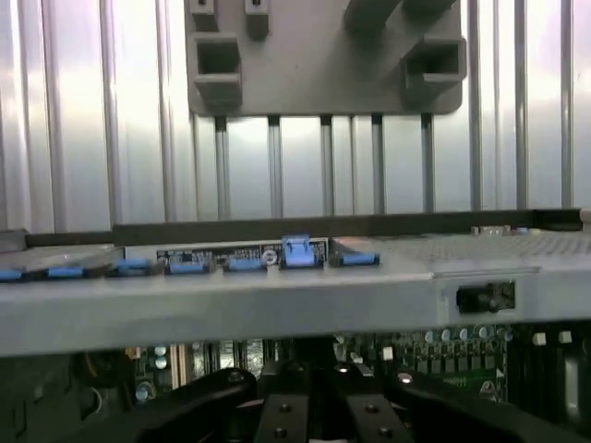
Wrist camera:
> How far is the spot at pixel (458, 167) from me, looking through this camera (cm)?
Approximately 28.6 centimetres.
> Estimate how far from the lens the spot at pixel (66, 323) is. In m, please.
Approximately 0.102 metres.
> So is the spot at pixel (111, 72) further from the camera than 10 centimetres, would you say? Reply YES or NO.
YES.
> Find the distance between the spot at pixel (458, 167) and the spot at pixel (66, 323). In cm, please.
Approximately 27.7 centimetres.
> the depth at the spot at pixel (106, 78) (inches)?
Approximately 10.2 inches.
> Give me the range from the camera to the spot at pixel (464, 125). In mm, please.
Approximately 286 millimetres.
